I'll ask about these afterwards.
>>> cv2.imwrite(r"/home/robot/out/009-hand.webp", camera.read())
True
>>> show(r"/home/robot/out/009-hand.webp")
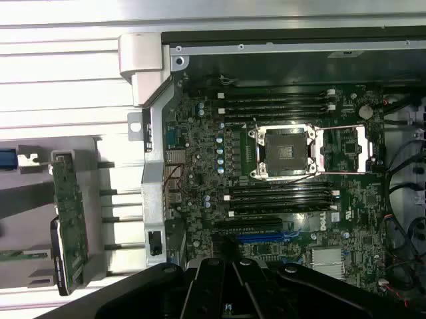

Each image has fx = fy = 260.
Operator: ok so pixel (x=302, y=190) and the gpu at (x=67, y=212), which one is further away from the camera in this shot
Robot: That would be pixel (x=302, y=190).
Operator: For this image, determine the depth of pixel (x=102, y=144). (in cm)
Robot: That's 37.3 centimetres.
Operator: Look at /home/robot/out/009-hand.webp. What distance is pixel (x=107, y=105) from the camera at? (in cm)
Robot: Looks like 37.1 centimetres.
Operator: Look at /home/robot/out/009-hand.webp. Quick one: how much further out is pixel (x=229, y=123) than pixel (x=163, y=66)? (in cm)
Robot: By about 14.9 centimetres.
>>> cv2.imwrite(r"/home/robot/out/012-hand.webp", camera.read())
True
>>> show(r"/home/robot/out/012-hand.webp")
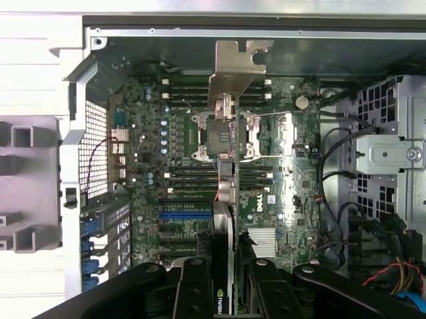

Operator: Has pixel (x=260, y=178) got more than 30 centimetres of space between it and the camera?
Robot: yes
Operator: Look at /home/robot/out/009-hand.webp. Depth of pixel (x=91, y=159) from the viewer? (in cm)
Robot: 36.4 centimetres.
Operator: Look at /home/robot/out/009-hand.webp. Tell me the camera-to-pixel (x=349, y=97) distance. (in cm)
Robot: 36.2 centimetres.
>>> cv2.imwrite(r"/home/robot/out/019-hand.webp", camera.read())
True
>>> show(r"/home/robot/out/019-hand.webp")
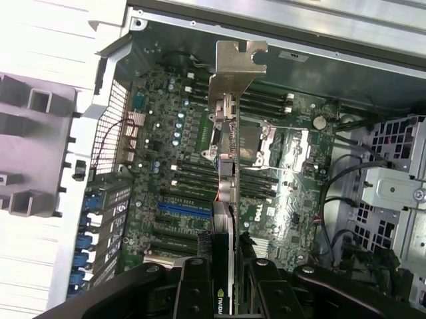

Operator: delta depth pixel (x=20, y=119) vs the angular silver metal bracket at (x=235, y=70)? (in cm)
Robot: Just about 25.9 centimetres.
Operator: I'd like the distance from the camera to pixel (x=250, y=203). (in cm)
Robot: Roughly 39.5 centimetres from the viewpoint.
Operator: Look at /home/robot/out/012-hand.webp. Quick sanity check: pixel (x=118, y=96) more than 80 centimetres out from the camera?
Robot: no
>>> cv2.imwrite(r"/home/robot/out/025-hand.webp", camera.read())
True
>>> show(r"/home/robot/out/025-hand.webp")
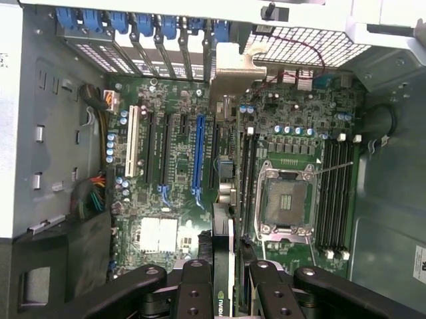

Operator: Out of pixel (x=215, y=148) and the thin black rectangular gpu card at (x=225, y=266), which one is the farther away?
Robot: My answer is pixel (x=215, y=148).
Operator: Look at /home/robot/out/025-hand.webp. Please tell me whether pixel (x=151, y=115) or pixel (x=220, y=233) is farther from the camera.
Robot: That's pixel (x=151, y=115).
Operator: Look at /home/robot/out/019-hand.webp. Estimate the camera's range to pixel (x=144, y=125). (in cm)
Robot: Roughly 38.7 centimetres.
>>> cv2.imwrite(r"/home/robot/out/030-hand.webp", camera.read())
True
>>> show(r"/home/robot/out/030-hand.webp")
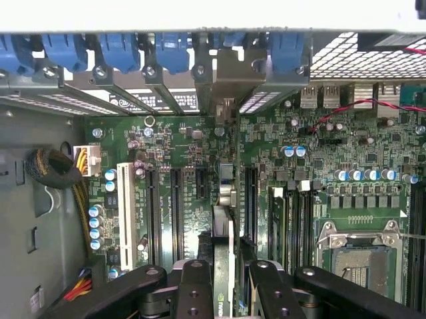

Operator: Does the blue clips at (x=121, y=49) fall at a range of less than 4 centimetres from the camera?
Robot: no
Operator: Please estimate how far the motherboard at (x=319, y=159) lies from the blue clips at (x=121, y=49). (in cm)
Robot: Around 18.1 centimetres.
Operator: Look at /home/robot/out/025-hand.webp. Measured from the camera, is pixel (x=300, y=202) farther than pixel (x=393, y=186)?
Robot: yes
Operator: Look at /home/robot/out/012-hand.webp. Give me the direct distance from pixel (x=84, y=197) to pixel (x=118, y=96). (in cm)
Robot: About 16.6 centimetres, straight-line.
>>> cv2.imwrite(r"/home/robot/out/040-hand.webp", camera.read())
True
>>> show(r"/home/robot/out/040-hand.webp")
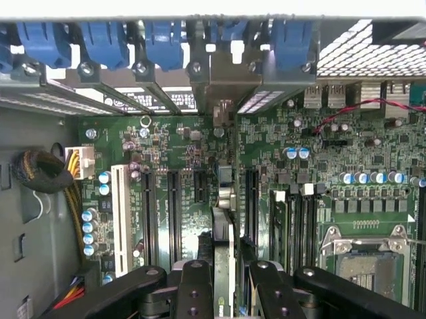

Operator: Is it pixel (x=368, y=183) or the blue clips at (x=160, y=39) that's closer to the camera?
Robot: Going with the blue clips at (x=160, y=39).
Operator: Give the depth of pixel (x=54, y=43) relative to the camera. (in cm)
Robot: Depth: 8.2 centimetres.
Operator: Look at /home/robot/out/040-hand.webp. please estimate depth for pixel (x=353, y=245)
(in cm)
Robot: Somewhere near 21.4 centimetres.
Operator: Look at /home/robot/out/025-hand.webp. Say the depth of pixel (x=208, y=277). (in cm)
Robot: About 9.7 centimetres.
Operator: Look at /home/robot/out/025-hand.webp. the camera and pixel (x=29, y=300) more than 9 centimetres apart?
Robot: yes
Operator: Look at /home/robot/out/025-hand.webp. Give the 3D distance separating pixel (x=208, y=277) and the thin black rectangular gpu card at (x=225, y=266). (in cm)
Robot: I'd say 4.4 centimetres.
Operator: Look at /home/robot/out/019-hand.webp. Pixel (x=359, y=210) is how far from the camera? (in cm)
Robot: Looks like 40.1 centimetres.
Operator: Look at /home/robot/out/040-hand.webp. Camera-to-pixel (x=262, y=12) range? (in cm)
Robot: Pixel (x=262, y=12) sits about 5.6 centimetres away.
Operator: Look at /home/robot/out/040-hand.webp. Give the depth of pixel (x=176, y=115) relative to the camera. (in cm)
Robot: About 20.5 centimetres from the camera.
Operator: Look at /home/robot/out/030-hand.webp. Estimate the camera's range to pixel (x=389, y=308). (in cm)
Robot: 7.6 centimetres.
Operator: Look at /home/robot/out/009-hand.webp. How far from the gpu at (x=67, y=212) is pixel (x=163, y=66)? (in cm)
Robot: It comes to 21.2 centimetres.
